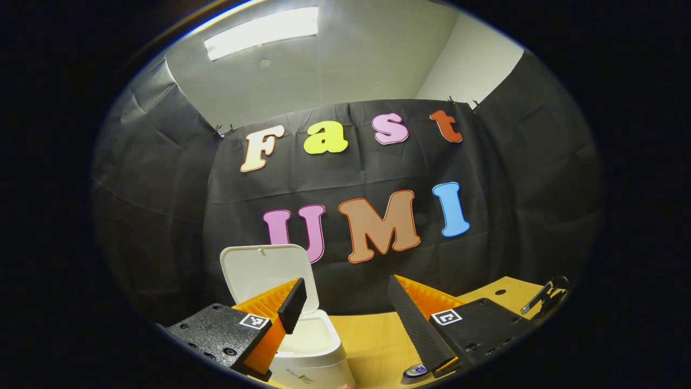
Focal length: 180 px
At what distance from the camera does the spot at (x=244, y=243) appear, in inches?
Answer: 27.8 in
Say whether the spot at (x=295, y=307) sits closer to the lens than the spot at (x=228, y=162) does. True or false?
Answer: True
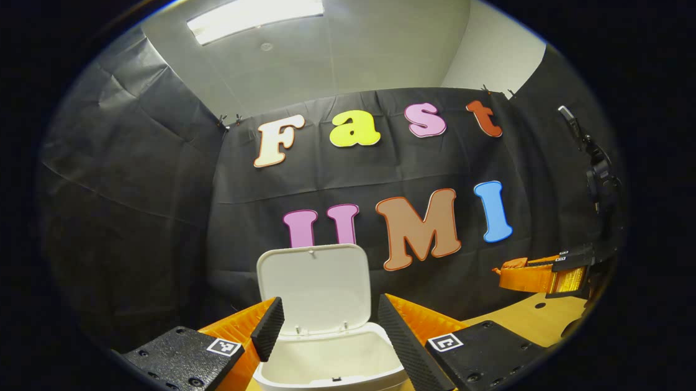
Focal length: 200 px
At what distance from the camera does the spot at (x=346, y=137) appear, in inches?
Answer: 33.4 in
Say whether the spot at (x=238, y=107) sits closer to the lens than the spot at (x=400, y=205) does. True or false?
Answer: False
